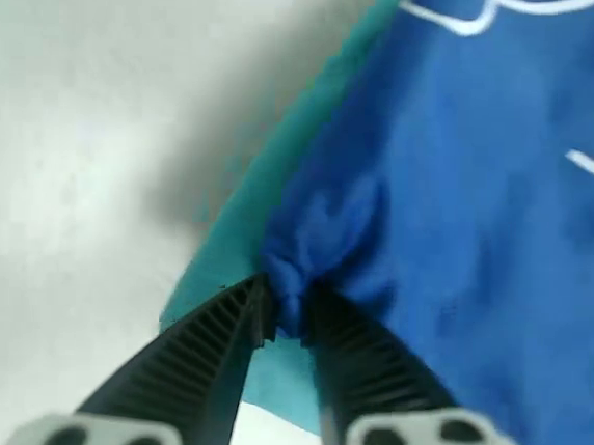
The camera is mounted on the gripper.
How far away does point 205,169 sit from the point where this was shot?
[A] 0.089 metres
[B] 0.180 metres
B
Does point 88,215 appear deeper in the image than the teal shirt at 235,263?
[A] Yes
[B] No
A
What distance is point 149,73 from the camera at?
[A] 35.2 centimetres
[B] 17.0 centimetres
B
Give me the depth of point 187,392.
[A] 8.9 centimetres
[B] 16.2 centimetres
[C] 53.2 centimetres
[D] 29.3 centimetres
A
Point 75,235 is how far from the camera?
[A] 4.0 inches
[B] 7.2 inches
B
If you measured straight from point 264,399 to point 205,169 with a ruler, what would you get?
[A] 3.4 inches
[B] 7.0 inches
A
